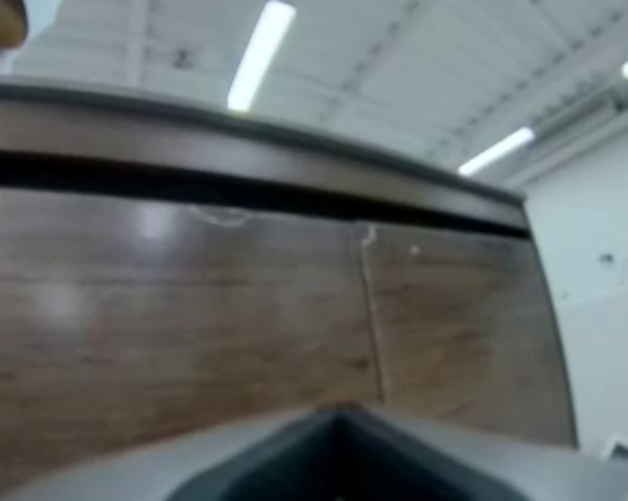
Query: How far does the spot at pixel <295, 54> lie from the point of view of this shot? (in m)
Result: 2.447 metres from the camera.
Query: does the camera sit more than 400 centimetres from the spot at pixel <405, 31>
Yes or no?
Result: no
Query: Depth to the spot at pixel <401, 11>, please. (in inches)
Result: The camera is 82.2 inches from the spot at pixel <401, 11>.
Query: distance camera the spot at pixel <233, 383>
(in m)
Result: Depth: 0.213 metres.
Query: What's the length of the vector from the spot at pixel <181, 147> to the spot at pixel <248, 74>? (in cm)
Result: I get 231.4 centimetres.
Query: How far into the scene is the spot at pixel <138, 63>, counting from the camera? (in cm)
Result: Maybe 208.4 centimetres.
